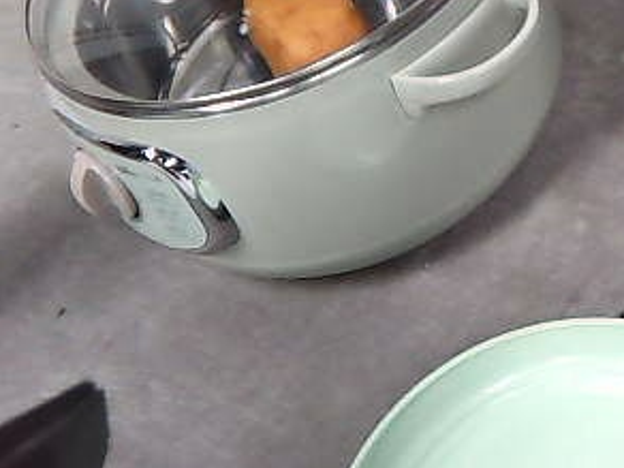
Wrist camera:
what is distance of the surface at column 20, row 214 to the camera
roughly 61.1 centimetres
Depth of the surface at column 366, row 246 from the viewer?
roughly 44.6 centimetres
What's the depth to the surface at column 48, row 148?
roughly 64.3 centimetres
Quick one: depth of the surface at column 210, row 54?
roughly 55.1 centimetres
